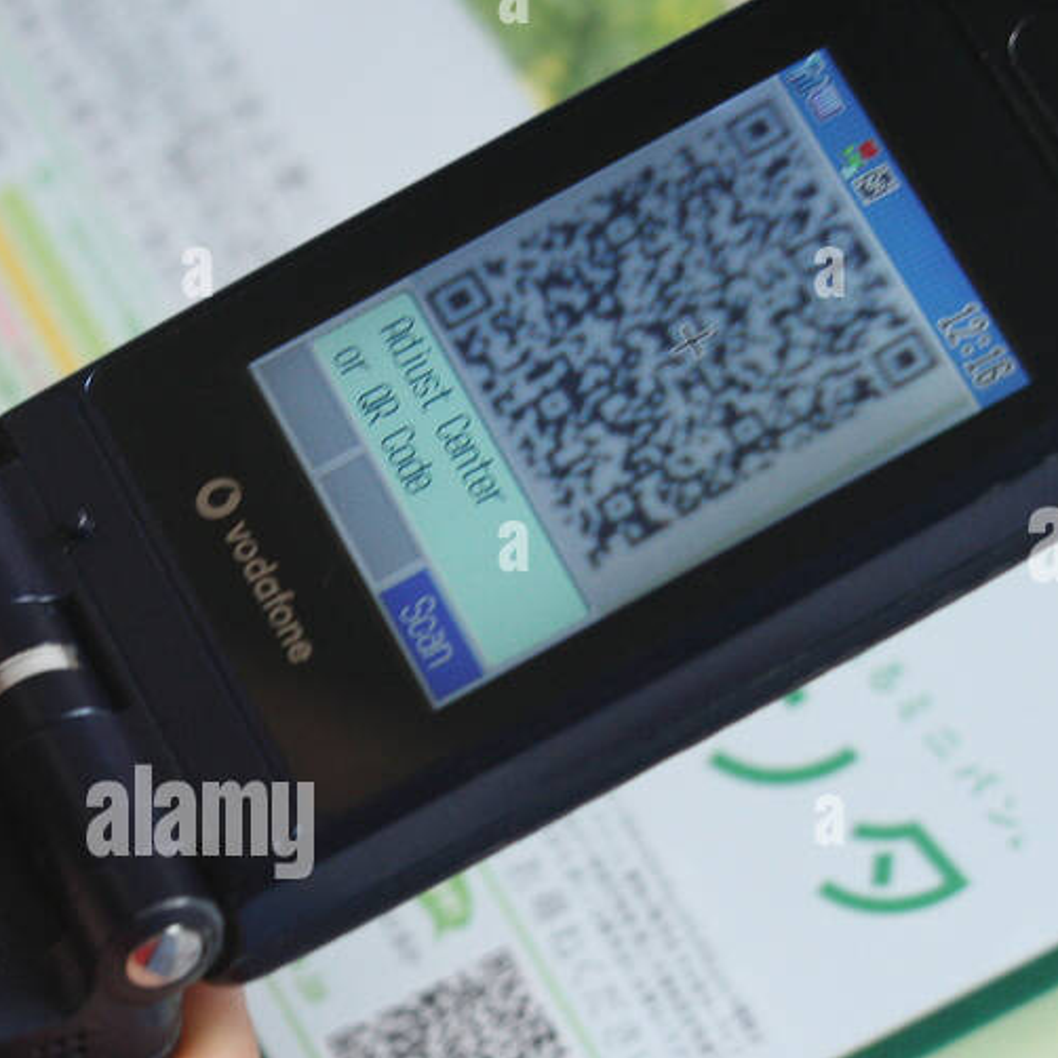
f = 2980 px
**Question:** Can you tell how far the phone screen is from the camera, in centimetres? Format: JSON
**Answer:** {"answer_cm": 22.5}

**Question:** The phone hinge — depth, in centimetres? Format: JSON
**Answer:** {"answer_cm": 21.9}

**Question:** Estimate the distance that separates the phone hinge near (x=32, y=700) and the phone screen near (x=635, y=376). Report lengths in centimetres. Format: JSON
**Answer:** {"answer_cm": 5.2}

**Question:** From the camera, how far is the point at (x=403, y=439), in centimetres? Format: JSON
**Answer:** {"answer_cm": 22.8}

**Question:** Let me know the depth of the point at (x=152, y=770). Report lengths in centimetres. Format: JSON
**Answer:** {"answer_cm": 22.0}

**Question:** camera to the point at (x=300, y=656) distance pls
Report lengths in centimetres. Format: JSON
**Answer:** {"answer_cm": 22.3}

